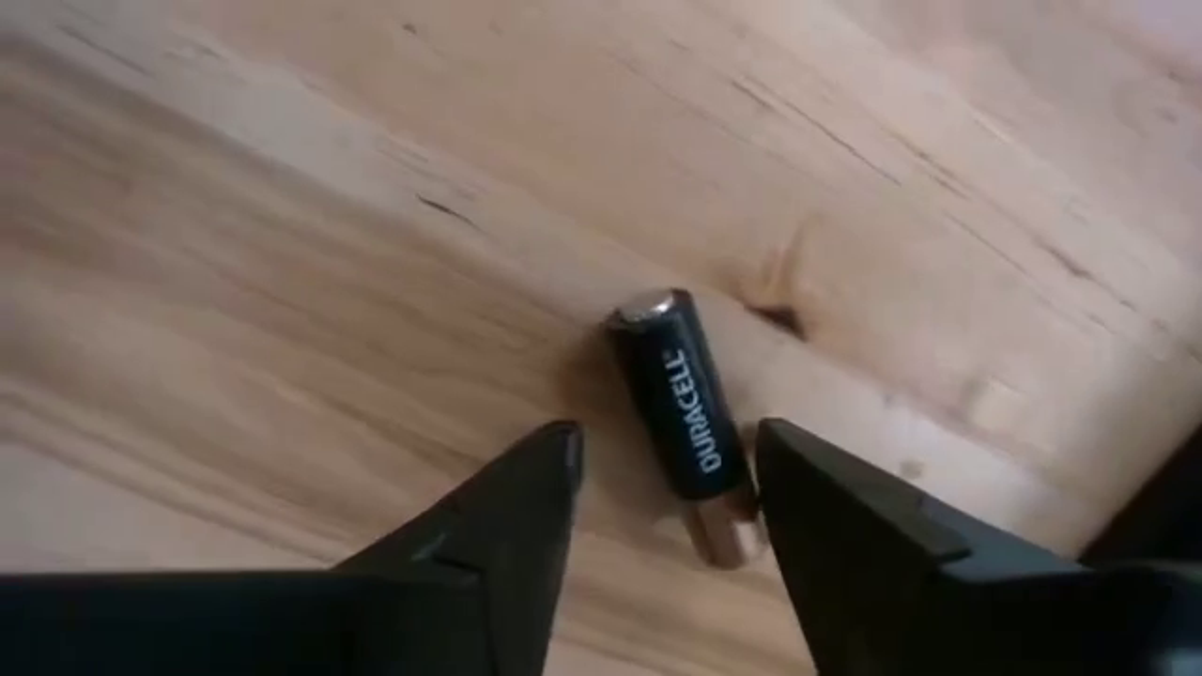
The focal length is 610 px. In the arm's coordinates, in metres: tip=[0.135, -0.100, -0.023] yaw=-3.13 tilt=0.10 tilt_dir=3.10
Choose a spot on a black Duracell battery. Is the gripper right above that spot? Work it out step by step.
Black Duracell battery: pixel (682, 423)
Going straight down, the gripper lands at: (668, 444)
Error right in the picture ≈ 0.000 m
Error up in the picture ≈ 0.010 m
Picture right, in the arm's axes = (cos(yaw), sin(yaw)) = (cos(-3.13), sin(-3.13)) = (-1.000, -0.012)
Picture up, in the arm's axes = (-sin(yaw), cos(yaw)) = (0.012, -1.000)
Move = error right × picture right + error up × picture up = 0.000 × (-1.000, -0.012) + 0.010 × (0.012, -1.000) = (0.000, -0.010) m
Target = tip + move = (0.135, -0.100) + (0.000, -0.010) = (0.135, -0.110) m
Distance to move = √(0.000² + (-0.010)²) = 0.010 m
Lined up (within 0.02 m)? 0.010 < 0.02, so yes
